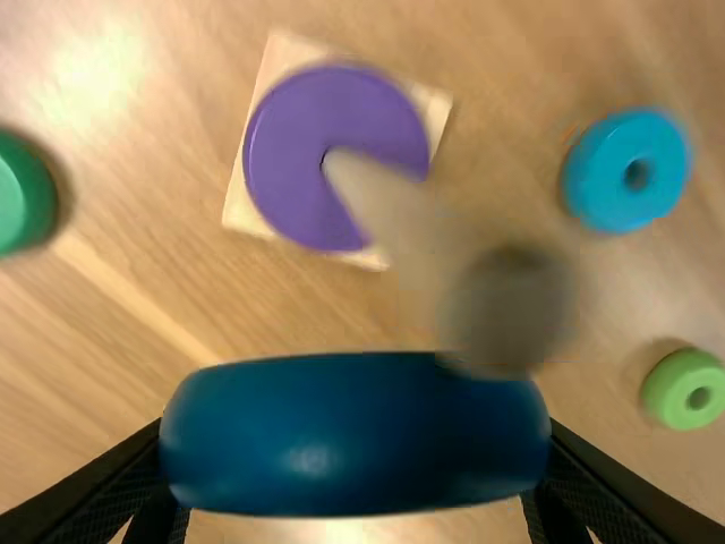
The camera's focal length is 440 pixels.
Estimate depth: the point at 275,50. Reply in plain English.
Maybe 19.4 cm.
The point at 91,484 and the point at 655,151: which is further from the camera? Reply in plain English.
It's the point at 655,151.
Could you check which is nearer to the camera, the point at 545,439 or the point at 247,300? Reply in plain English.
The point at 545,439, it seems.
